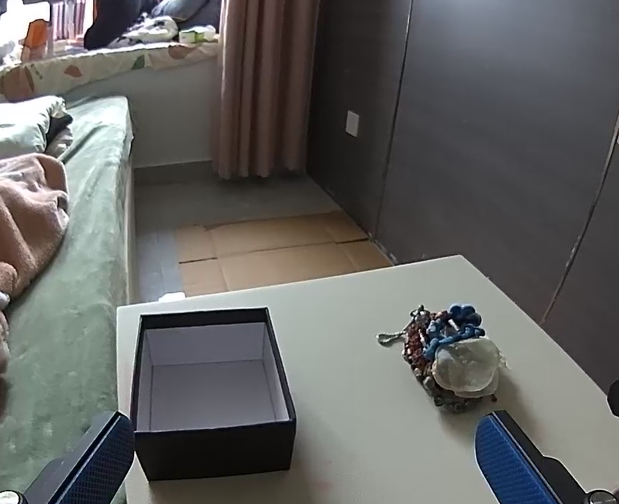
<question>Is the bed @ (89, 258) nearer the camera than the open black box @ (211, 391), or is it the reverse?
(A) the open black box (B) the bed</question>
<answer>(A)</answer>
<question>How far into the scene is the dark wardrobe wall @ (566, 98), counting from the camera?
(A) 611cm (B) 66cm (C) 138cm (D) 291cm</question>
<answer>(B)</answer>
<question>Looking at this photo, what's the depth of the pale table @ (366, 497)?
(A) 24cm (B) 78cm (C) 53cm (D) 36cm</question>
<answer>(A)</answer>
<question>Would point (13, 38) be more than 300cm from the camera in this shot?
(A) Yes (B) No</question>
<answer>(B)</answer>
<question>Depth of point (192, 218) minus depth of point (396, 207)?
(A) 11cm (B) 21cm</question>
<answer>(B)</answer>
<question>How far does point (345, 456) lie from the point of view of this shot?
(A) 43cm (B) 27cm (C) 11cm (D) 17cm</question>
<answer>(B)</answer>
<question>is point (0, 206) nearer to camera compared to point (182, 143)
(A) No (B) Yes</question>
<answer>(B)</answer>
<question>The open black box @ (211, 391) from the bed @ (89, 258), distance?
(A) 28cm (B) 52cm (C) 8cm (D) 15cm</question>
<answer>(A)</answer>
